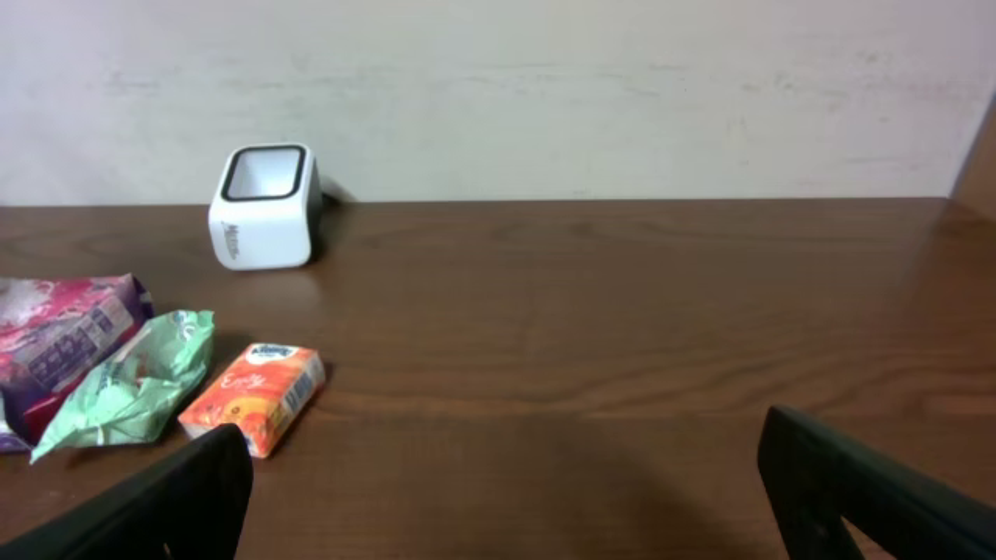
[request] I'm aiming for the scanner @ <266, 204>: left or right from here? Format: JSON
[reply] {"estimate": "left"}
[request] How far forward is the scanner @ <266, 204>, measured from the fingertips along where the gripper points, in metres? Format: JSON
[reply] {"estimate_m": 0.370}
